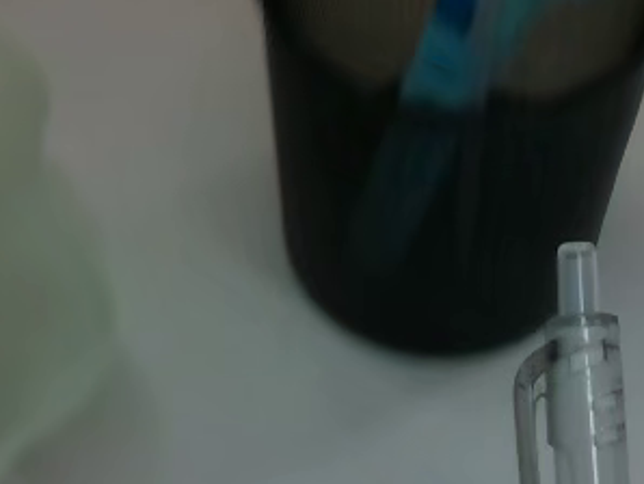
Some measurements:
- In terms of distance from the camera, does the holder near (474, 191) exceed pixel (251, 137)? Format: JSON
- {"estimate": false}
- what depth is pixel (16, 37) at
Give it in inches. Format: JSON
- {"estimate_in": 15.0}
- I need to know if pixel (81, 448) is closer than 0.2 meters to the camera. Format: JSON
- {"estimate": false}
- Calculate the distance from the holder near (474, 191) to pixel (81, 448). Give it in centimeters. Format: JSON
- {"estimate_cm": 12.4}
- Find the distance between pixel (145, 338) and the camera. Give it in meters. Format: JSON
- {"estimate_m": 0.333}
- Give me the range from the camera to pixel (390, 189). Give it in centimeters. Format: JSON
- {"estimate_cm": 26.1}
